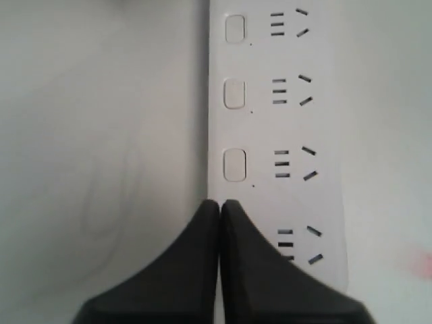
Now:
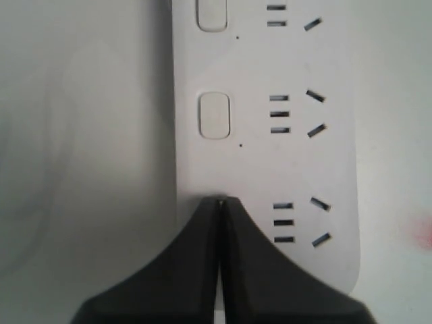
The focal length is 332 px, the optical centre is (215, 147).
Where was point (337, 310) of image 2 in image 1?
on the gripper
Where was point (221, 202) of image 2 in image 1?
on the gripper
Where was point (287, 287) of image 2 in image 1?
on the gripper
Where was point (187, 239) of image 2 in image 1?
on the gripper
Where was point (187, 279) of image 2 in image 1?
on the gripper
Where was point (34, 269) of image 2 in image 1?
hidden
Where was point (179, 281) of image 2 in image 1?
on the gripper
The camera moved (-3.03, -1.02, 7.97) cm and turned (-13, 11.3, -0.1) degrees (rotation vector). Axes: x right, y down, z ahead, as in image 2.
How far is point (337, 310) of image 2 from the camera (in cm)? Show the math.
Same point in image 1: it moves with the camera, so can't triangulate
Estimated depth ≈ 5.3 cm
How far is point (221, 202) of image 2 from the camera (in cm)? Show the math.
Same point in image 1: it moves with the camera, so can't triangulate
Estimated depth ≈ 11.8 cm
